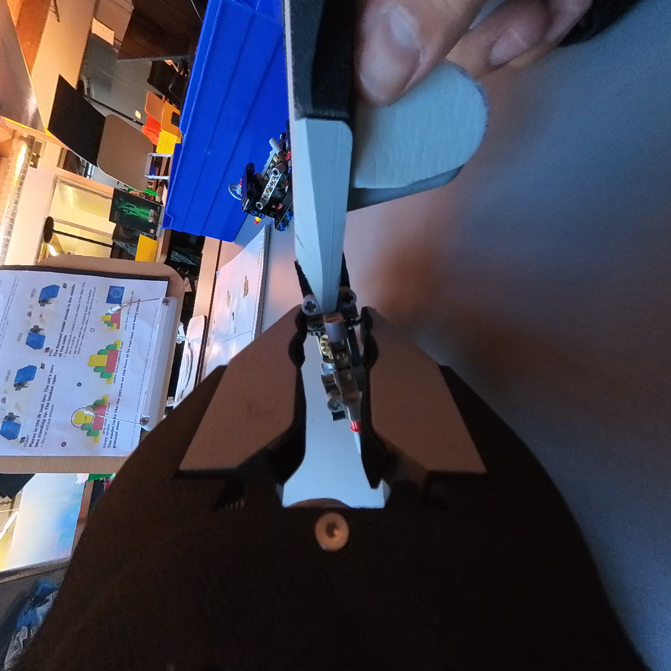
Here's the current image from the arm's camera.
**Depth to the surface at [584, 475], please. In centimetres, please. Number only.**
9.0

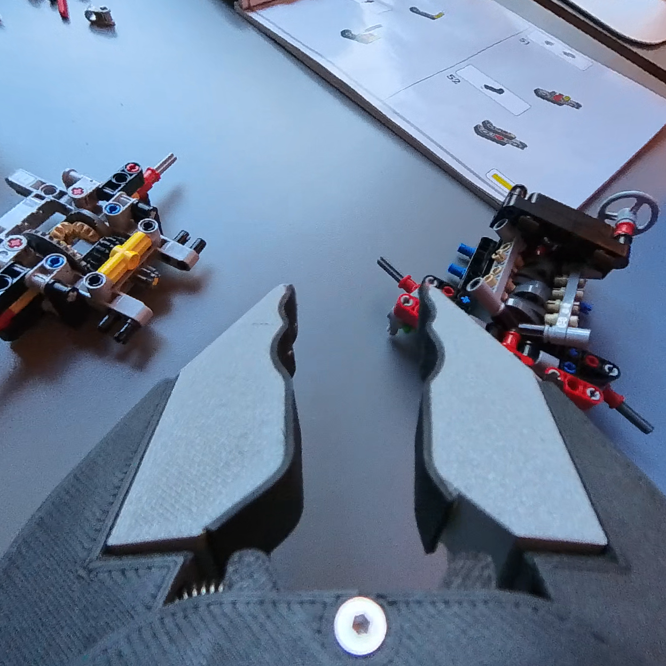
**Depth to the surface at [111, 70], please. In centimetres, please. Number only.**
26.4

